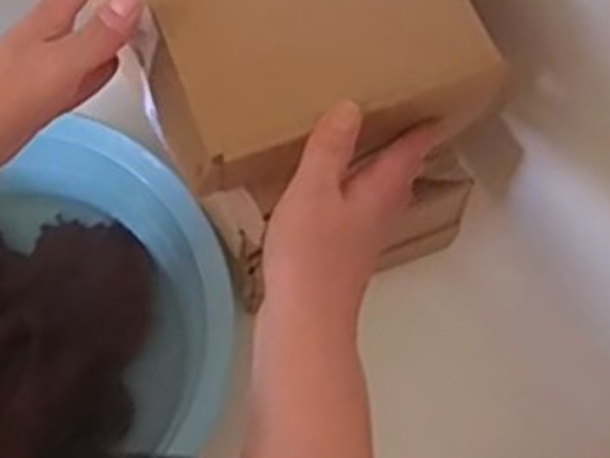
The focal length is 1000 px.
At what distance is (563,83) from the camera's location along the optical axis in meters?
0.607

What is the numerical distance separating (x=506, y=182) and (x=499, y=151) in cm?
2.2

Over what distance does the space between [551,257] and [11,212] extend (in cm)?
37.5

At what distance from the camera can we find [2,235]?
69.9 cm

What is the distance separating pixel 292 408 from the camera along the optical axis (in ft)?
1.347

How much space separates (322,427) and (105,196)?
0.339 metres

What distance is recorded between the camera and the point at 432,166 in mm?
651

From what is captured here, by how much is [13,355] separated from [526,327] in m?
0.342

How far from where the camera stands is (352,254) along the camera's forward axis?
449 millimetres

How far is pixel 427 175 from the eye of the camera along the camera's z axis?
65.1cm

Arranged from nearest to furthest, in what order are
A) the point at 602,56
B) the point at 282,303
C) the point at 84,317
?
1. the point at 282,303
2. the point at 602,56
3. the point at 84,317

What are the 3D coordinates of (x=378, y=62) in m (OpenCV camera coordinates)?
(0.039, -0.090, 0.542)

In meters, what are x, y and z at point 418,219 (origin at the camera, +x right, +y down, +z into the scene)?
(0.073, -0.007, 0.676)

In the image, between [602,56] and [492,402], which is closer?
[602,56]

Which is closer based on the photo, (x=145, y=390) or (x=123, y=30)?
(x=123, y=30)

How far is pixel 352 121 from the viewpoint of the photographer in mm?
477

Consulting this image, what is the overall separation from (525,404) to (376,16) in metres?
0.288

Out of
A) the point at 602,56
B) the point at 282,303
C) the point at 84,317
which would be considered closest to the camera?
the point at 282,303

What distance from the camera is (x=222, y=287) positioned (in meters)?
0.595

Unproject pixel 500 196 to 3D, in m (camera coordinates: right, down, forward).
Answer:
(0.135, -0.023, 0.725)

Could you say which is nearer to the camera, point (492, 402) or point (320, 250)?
point (320, 250)

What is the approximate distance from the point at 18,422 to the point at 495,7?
39.0cm

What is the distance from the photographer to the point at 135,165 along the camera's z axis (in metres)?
0.626
